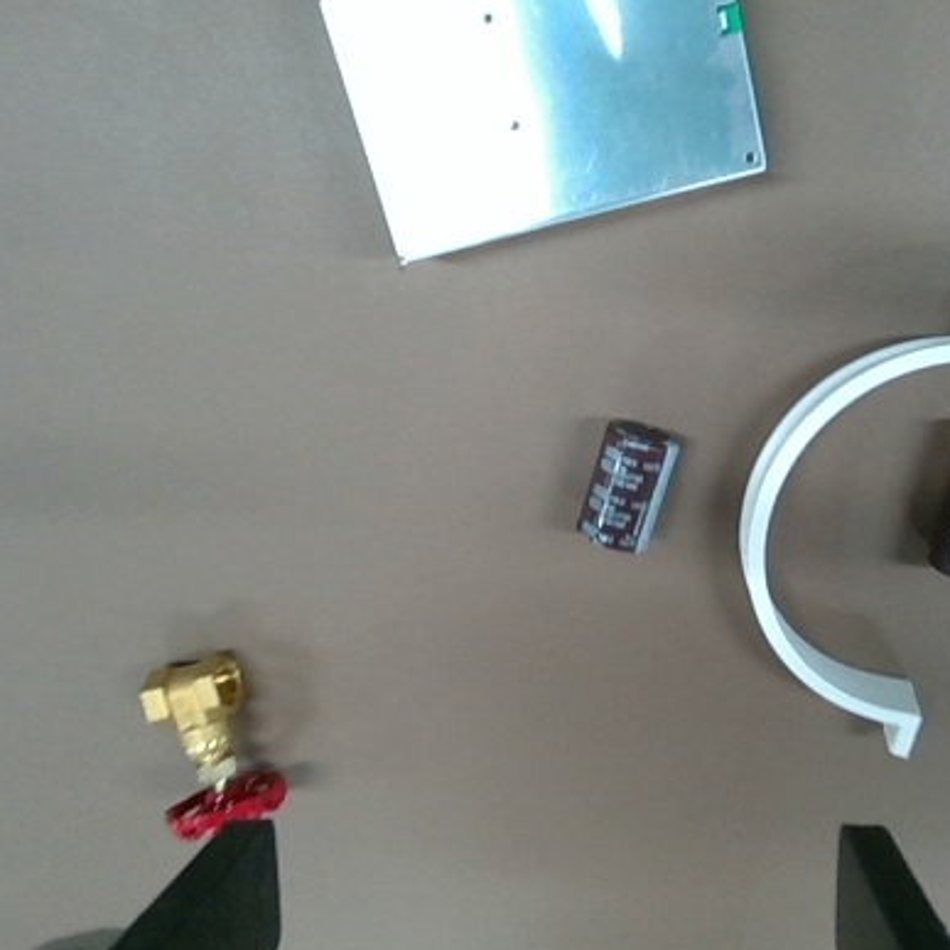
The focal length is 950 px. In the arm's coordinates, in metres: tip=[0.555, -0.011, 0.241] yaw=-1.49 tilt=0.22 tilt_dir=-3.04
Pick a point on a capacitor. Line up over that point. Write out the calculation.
Capacitor: at (639, 455)
Going straight down, the gripper lands at: (587, 499)
Error right in the image ≈ 0.021 m
Error up in the image ≈ 0.019 m
Image right, in the arm's axes = (cos(yaw), sin(yaw)) = (cos(-1.49), sin(-1.49)) = (0.081, -0.997)
Image up, in the arm's axes = (-sin(yaw), cos(yaw)) = (0.997, 0.081)
Move = error right × image right + error up × image up = 0.021 × (0.081, -0.997) + 0.019 × (0.997, 0.081) = (0.021, -0.019) m
New position = tip + move = (0.555, -0.011) + (0.021, -0.019) = (0.576, -0.030) m
Distance to move = √(0.021² + (-0.019)²) = 0.028 m
Lined up before the move (within 0.02 m)? 0.028 ≥ 0.02, so no
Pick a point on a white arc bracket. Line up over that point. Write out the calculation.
White arc bracket: at (872, 695)
Going straight down, the gripper lands at: (587, 499)
Error right in the image ≈ 0.120 m
Error up in the image ≈ -0.091 m
Image right, in the arm's axes = (cos(yaw), sin(yaw)) = (cos(-1.49), sin(-1.49)) = (0.081, -0.997)
Image up, in the arm's axes = (-sin(yaw), cos(yaw)) = (0.997, 0.081)
Move = error right × image right + error up × image up = 0.120 × (0.081, -0.997) + (-0.091) × (0.997, 0.081) = (-0.081, -0.127) m
New position = tip + move = (0.555, -0.011) + (-0.081, -0.127) = (0.474, -0.138) m
Distance to move = √((-0.081)² + (-0.127)²) = 0.151 m
Lined up before the move (within 0.02 m)? 0.151 ≥ 0.02, so no
